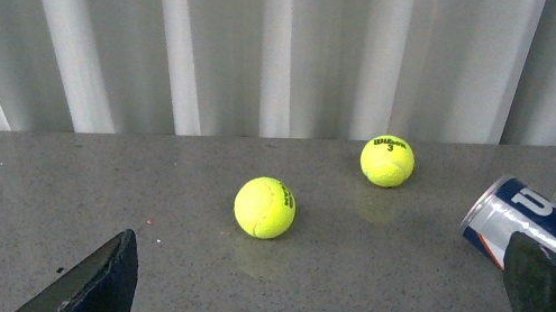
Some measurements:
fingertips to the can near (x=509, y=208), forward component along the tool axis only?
Roughly 0.223 metres.

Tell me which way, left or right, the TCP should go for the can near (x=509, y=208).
Right.

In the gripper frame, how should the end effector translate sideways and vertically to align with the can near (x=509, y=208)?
Right: 0.186 metres, then down: 0.154 metres.

